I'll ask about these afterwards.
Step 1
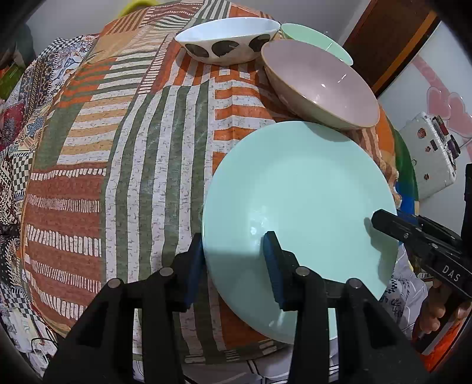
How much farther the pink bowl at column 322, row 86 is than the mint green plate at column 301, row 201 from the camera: 0.06 meters.
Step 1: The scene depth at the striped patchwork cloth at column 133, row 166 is 0.15 meters.
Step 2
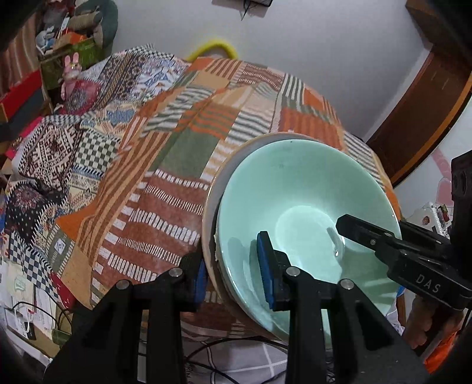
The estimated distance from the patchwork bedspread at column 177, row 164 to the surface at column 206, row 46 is 1.37 meters.
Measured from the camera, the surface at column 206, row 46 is 1.08 meters away.
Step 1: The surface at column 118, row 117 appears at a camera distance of 0.16 meters.
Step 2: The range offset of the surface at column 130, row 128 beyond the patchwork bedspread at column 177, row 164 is 0.16 meters.
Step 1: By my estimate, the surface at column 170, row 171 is 0.15 meters from the camera.
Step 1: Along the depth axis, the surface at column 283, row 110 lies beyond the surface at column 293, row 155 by 0.03 meters.
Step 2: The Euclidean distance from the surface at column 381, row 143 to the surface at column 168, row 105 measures 2.42 meters.
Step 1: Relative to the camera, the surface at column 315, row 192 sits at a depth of 0.14 meters.
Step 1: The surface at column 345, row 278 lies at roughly 0.12 meters from the camera.
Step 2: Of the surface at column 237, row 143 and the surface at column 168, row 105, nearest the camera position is the surface at column 237, row 143.
